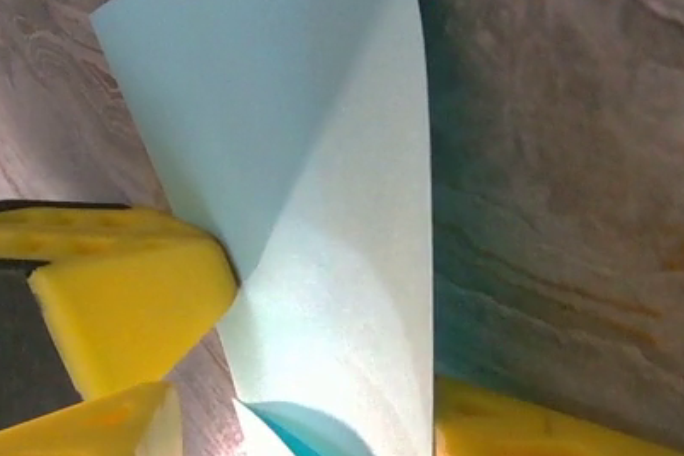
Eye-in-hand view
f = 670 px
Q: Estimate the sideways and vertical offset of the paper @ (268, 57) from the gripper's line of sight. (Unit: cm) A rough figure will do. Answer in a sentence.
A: Move 0 cm to the left and 4 cm up to align with the paper @ (268, 57).
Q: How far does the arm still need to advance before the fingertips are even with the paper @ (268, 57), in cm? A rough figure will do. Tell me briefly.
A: Looks like 3 cm.
